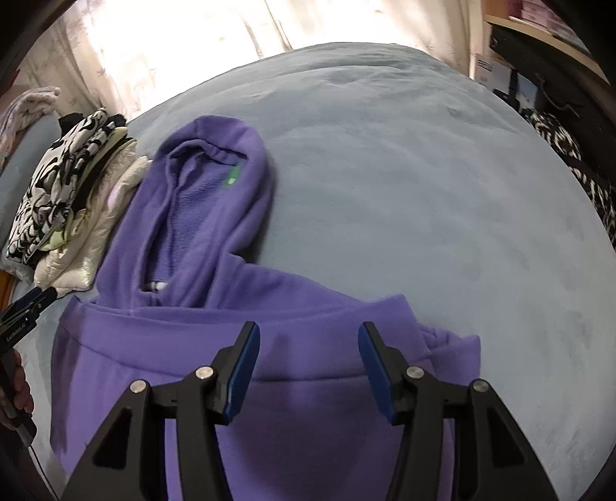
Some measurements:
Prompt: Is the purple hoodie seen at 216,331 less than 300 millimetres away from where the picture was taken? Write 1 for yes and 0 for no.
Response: 1

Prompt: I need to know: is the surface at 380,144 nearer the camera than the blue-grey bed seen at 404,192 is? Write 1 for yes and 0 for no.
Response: 0

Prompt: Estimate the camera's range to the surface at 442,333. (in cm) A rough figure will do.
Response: 13 centimetres

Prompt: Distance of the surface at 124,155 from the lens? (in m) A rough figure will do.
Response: 0.30 metres

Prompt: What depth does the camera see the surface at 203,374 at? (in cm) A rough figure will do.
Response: 7 centimetres

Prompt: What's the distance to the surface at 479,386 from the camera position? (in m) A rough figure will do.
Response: 0.06 metres

